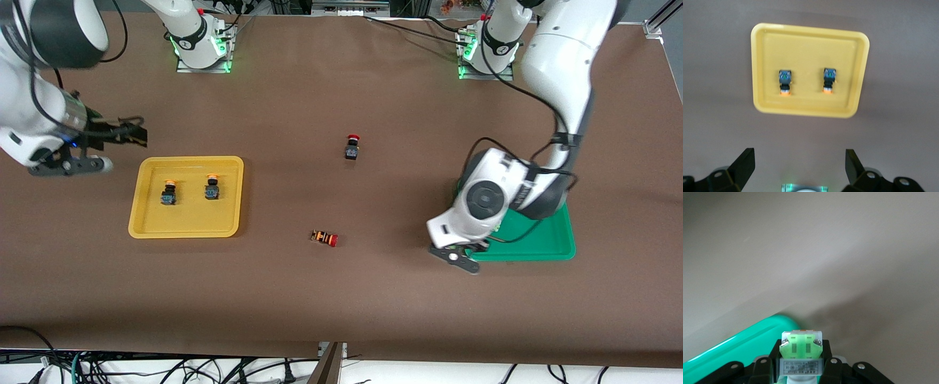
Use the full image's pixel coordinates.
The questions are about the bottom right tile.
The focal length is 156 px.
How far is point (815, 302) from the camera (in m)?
0.26
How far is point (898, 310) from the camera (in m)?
0.24
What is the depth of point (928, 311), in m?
0.23
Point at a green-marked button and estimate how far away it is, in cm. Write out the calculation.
Location: (801, 345)
Opposite edges: (782, 356), (820, 356)
Size in pixels = 820 - 782 = 38 px
Actual size ≈ 3.2 cm
Distance from the camera = focal length · actual size / size in pixels = 156 · 3.2 / 38 = 13.1 cm
